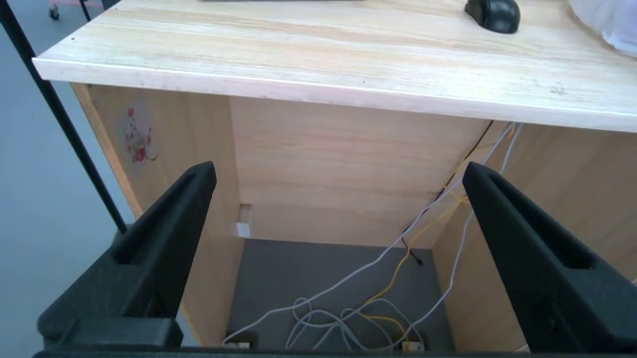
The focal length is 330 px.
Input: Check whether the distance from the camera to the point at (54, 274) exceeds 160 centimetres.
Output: no
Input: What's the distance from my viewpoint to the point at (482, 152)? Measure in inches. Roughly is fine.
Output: around 37 inches
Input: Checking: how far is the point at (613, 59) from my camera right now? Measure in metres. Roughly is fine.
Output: around 0.39 metres
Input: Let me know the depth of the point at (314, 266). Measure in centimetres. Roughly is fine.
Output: around 123 centimetres
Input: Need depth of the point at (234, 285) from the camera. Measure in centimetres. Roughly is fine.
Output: around 113 centimetres
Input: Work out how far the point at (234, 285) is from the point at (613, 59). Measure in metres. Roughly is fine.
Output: around 1.08 metres
